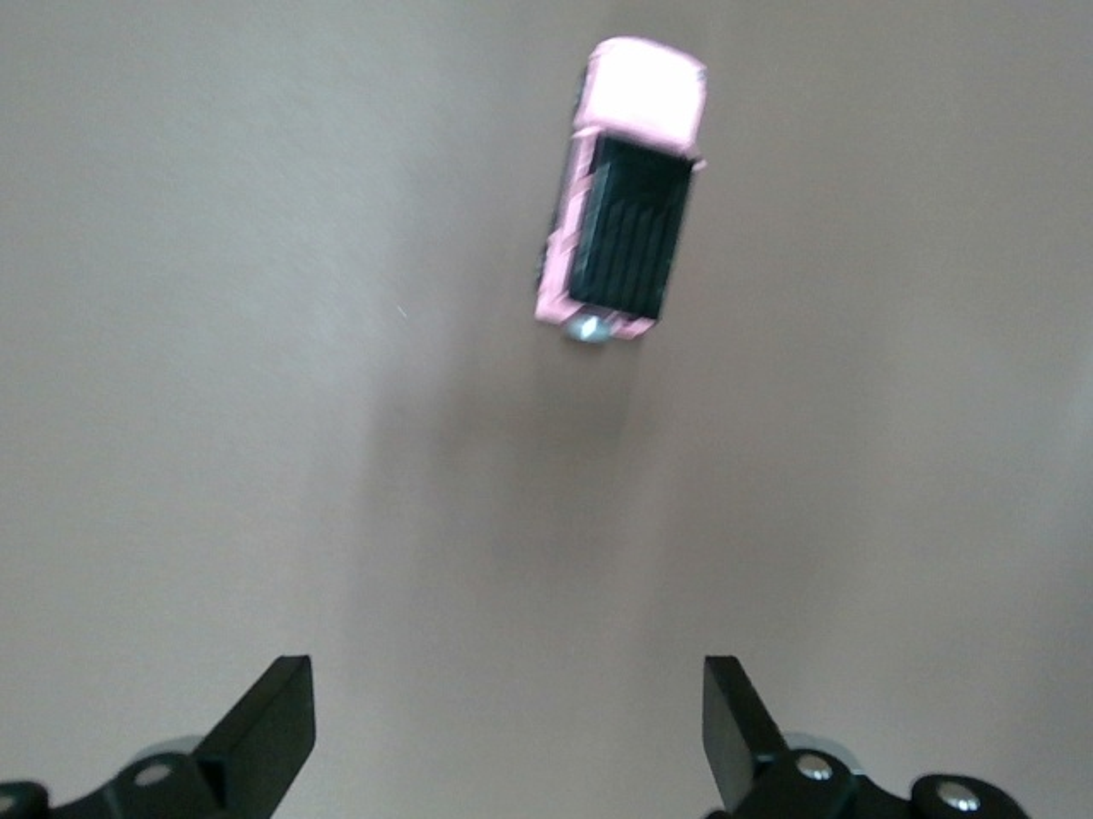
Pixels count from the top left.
Find the depth of the pink jeep toy.
27 cm

Give me a length estimate for the pink jeep toy.
12 cm

Teleop here, how wide is the pink jeep toy so I can set the jaws?
5 cm

